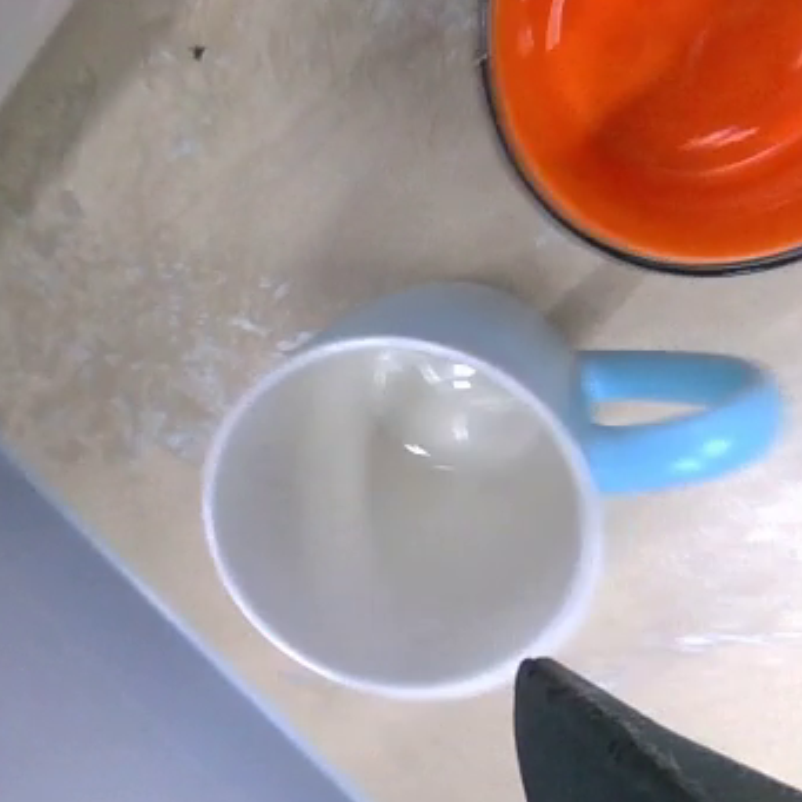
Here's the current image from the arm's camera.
If the camera image were mistakenly flipped horizontally, would the orange mug seen at (749, 97) appear to the right or left of the gripper?
Left
Which way would you flick the light blue mug seen at (396, 518), right or left from the camera's view, to widen its gap to the orange mug seen at (749, 97)?
Left
